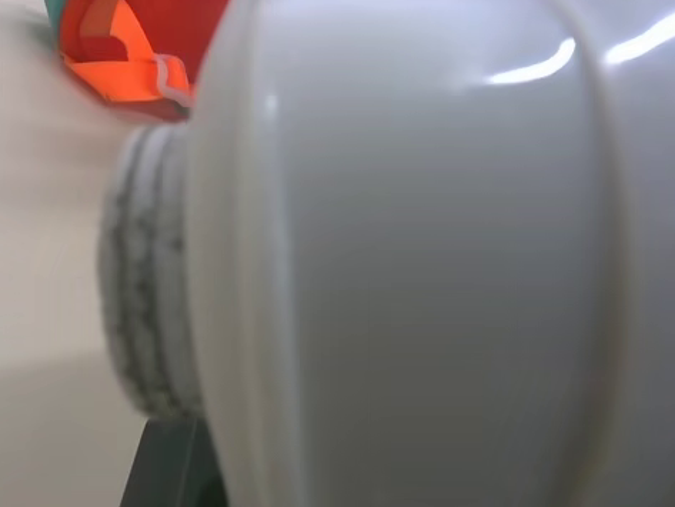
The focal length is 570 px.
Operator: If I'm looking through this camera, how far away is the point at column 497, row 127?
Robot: Roughly 76 mm.
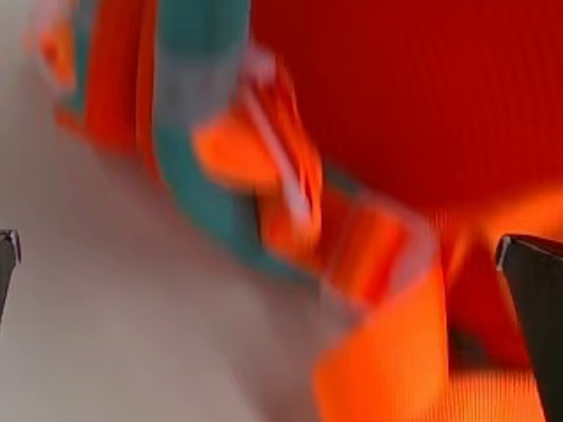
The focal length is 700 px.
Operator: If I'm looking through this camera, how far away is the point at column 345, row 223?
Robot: Roughly 192 mm.
